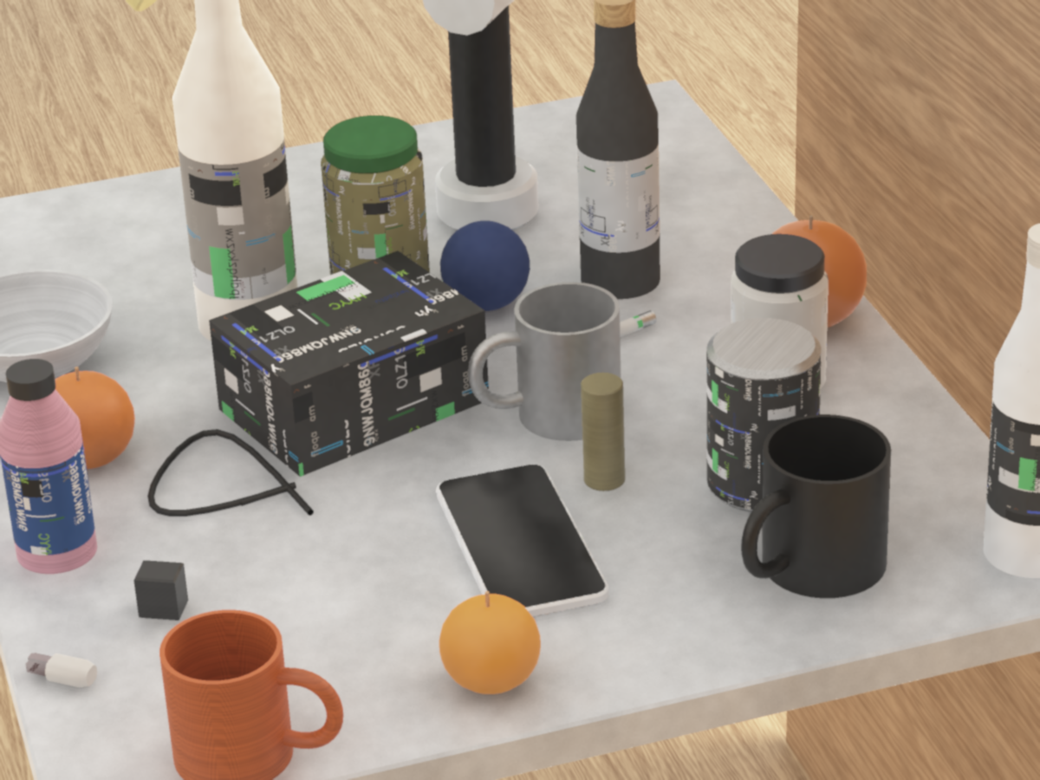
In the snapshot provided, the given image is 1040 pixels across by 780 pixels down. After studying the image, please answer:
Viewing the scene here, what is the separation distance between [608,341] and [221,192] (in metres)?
0.303

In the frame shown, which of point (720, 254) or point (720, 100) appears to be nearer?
point (720, 254)

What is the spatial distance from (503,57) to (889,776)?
2.737 ft

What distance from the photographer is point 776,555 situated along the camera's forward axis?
1.754m

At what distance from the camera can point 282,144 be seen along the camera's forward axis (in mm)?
1985

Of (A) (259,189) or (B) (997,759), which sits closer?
(A) (259,189)

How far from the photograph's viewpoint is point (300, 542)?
1824 mm

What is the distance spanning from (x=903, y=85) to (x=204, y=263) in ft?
1.944

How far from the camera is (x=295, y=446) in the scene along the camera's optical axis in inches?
73.90

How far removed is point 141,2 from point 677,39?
215.7 centimetres

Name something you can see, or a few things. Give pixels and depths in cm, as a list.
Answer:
- box (347, 361): 187.2 cm
- bottle (45, 473): 176.4 cm

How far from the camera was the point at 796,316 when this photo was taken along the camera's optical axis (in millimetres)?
1901

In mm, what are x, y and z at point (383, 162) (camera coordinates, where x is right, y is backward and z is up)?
(-98, -1998, 163)

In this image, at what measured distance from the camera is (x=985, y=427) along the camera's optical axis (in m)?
2.196

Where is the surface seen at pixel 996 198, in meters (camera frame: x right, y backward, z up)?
(0.358, -2.094, 0.144)

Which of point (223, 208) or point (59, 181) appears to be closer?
point (223, 208)

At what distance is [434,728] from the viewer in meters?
1.655

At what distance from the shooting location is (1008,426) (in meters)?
1.712
